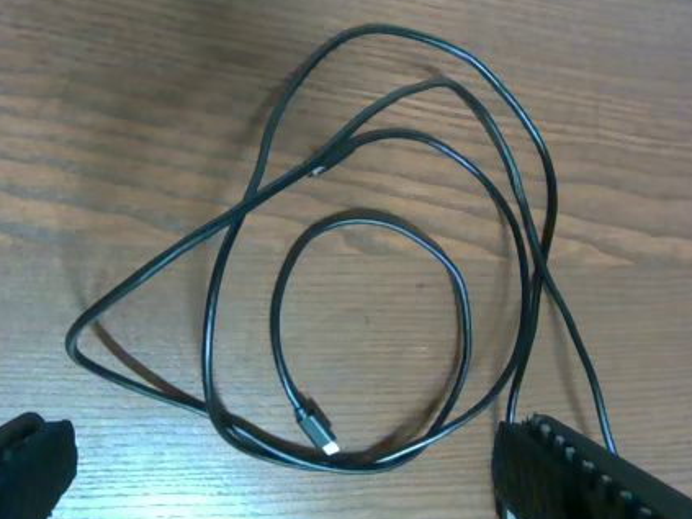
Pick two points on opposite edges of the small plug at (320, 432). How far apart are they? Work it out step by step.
True size: about 2.8 cm
Edge pixels: (304, 408), (333, 452)
Apparent size = sqrt((333 - 304)^2 + (452 - 408)^2) = 53 px
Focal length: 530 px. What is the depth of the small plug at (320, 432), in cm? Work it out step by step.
Depth = focal length * true size / apparent size = 530 * 2.8 / 53 = 28.0 cm
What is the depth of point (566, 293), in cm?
33.5
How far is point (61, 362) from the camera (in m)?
0.250
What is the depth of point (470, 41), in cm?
32.4
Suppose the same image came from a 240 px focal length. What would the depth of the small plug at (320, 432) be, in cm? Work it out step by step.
Depth = focal length * true size / apparent size = 240 * 2.8 / 53 = 12.7 cm
